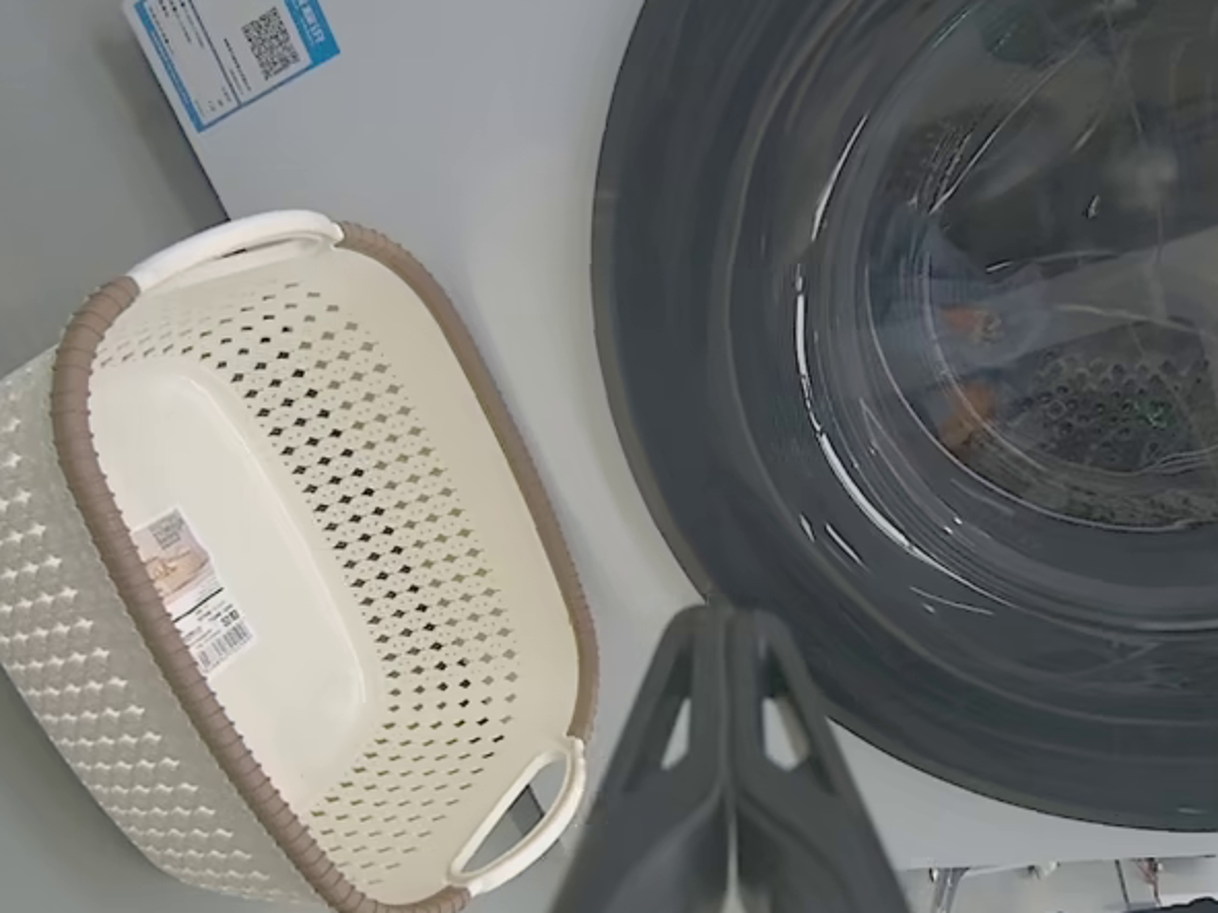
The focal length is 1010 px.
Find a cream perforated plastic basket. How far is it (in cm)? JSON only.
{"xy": [235, 491], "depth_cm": 48.9}
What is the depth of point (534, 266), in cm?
45.0
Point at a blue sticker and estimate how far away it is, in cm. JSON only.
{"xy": [235, 21], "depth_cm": 43.4}
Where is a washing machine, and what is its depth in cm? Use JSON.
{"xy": [1196, 196], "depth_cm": 37.5}
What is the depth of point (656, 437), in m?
0.436
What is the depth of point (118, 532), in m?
0.296
